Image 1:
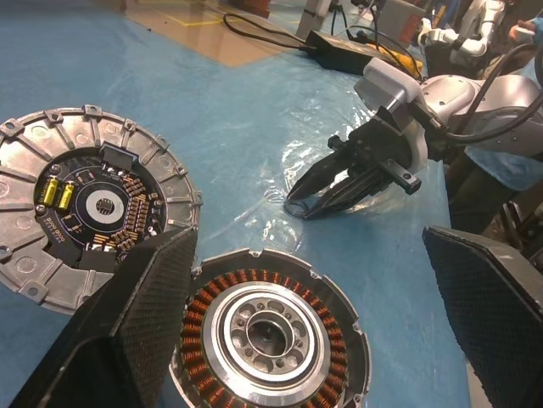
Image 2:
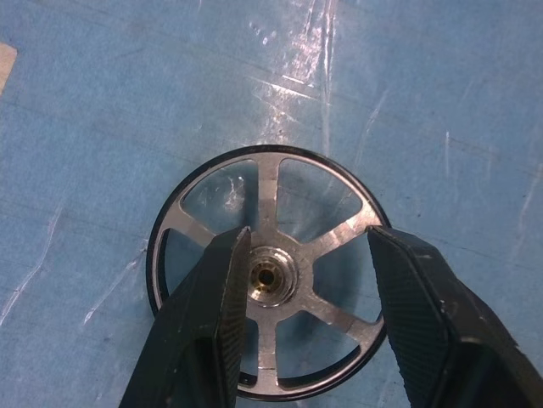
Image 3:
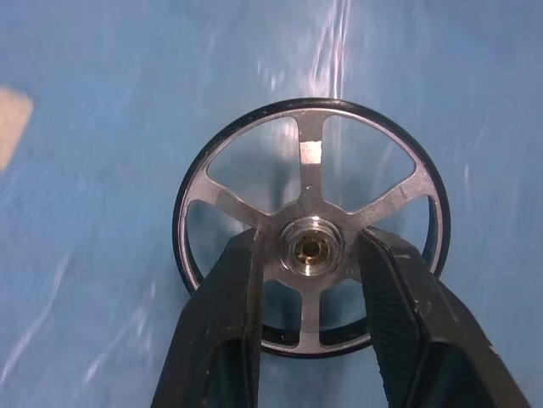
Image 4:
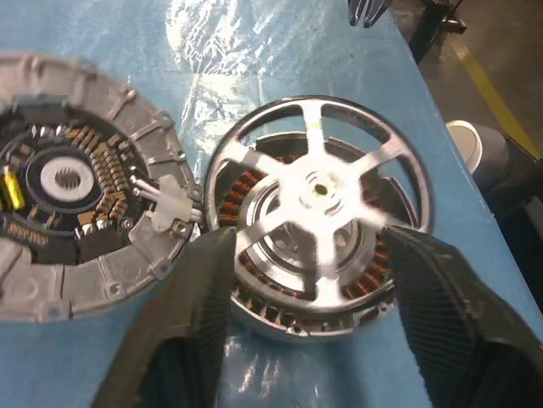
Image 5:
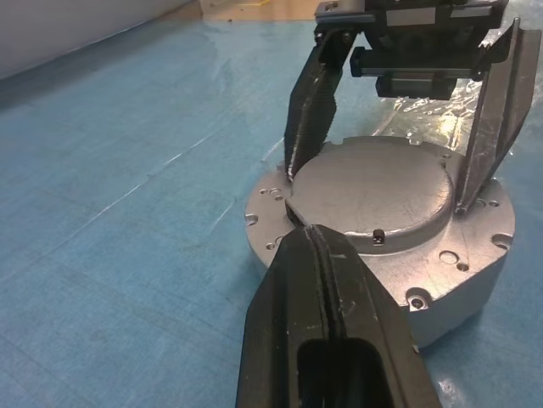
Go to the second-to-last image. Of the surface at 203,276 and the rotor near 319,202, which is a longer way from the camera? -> rotor near 319,202
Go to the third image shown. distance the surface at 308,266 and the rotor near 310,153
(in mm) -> 32
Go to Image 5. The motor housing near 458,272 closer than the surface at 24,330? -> yes
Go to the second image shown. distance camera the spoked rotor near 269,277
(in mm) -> 107
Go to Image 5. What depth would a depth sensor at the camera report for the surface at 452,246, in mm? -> 102
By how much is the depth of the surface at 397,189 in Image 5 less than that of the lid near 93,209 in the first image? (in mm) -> 28
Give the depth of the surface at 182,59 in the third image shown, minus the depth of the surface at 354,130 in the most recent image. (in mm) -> -98
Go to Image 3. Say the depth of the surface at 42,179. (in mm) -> 142
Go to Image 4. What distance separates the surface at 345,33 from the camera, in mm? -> 289
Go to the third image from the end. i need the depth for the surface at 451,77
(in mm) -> 157
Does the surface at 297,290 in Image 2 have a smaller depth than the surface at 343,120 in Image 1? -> yes
